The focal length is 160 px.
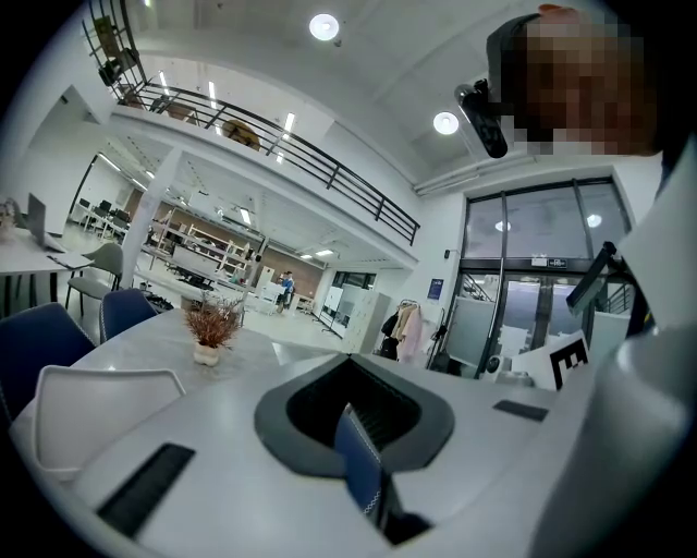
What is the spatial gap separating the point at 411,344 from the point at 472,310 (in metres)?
1.455

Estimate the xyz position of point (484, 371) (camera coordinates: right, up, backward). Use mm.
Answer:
(2484, -1738, -2234)

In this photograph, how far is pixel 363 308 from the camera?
4.519 meters

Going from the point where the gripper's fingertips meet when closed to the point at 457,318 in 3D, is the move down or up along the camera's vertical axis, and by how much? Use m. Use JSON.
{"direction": "down", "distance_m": 0.860}

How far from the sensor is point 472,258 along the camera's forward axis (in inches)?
124.43

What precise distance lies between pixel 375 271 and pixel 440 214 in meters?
2.662

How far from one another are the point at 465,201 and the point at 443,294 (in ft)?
8.566

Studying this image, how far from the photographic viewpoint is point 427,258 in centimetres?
389.0

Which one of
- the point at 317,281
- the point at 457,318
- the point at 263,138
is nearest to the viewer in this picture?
the point at 263,138

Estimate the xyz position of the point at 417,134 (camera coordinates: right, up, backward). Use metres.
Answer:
(1.792, 3.596, -3.250)

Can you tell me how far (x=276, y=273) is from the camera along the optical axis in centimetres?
582.5

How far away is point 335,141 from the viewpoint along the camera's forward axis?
10.645ft

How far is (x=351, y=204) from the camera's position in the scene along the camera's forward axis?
3090 mm

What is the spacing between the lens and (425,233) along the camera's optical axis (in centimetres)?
421.5

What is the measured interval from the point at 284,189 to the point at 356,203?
157.6 cm

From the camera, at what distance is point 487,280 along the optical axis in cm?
283.4

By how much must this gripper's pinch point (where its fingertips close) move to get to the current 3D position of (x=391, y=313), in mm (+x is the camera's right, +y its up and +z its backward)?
(1155, -942, -4085)

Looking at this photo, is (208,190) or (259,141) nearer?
(259,141)

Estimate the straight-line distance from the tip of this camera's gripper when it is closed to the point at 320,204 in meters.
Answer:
3.076

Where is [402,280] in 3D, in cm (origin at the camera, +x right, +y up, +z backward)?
(149.8, -13.8, -434.7)

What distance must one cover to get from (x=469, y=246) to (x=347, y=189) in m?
3.073

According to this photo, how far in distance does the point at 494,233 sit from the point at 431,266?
5.403 feet

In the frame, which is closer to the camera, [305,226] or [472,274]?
[472,274]

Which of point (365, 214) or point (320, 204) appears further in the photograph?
point (365, 214)

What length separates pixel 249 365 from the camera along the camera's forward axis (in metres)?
0.613

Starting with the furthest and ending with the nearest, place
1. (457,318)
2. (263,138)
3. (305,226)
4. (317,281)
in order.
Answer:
(317,281)
(305,226)
(457,318)
(263,138)

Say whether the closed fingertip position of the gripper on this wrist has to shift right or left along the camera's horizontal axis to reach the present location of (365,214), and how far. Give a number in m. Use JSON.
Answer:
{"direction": "right", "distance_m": 0.371}
